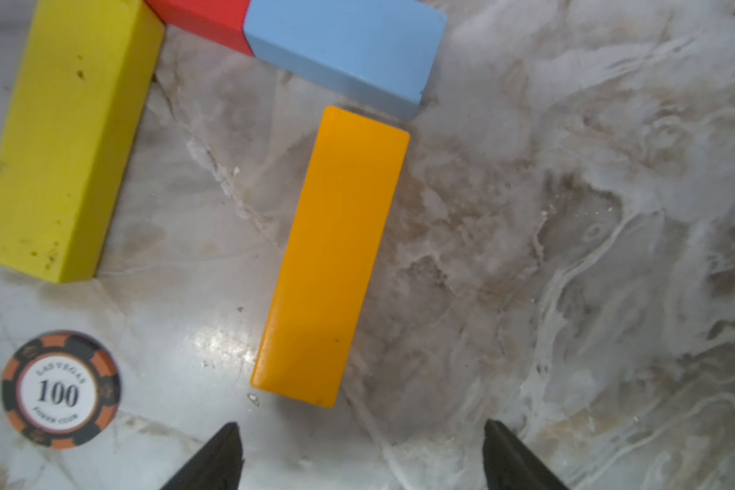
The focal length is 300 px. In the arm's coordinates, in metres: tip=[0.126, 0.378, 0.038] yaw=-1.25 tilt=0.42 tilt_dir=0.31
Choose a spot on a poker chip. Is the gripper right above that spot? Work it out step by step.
Poker chip: pixel (61, 389)
Where the gripper would land: (366, 403)
Gap right in the picture ≈ -0.111 m
Gap up in the picture ≈ 0.007 m
Picture right, in the arm's axes = (cos(yaw), sin(yaw)) = (cos(-1.25), sin(-1.25)) = (0.315, -0.949)
Picture up, in the arm's axes = (-sin(yaw), cos(yaw)) = (0.949, 0.315)
Move = gap right × picture right + gap up × picture up = -0.111 × (0.315, -0.949) + 0.007 × (0.949, 0.315) = (-0.028, 0.108) m
Target = tip + move = (0.126, 0.378) + (-0.028, 0.108) = (0.098, 0.486) m
Length of the move = √((-0.028)² + 0.108²) = 0.112 m
Lined up (within 0.02 m)? 0.112 ≥ 0.02, so no
